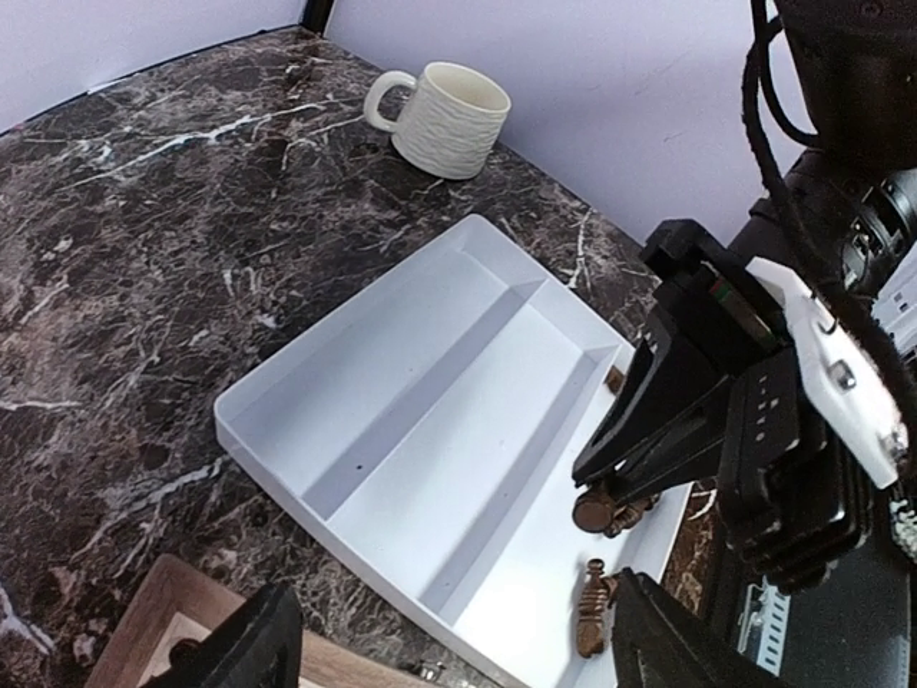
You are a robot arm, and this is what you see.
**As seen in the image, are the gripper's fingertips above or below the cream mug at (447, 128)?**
The gripper's fingertips appear below the cream mug at (447, 128) in the image.

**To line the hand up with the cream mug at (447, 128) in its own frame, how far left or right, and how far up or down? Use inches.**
It's 0.1 in left and 3.9 in up in the gripper's frame.

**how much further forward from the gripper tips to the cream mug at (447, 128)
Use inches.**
About 15.8 in, forward only.

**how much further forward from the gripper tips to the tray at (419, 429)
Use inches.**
About 7.6 in, forward only.

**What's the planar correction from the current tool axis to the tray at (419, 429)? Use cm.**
Aligning the claw with the tray at (419, 429) in the tool frame takes 2.0 cm left and 8.2 cm down.

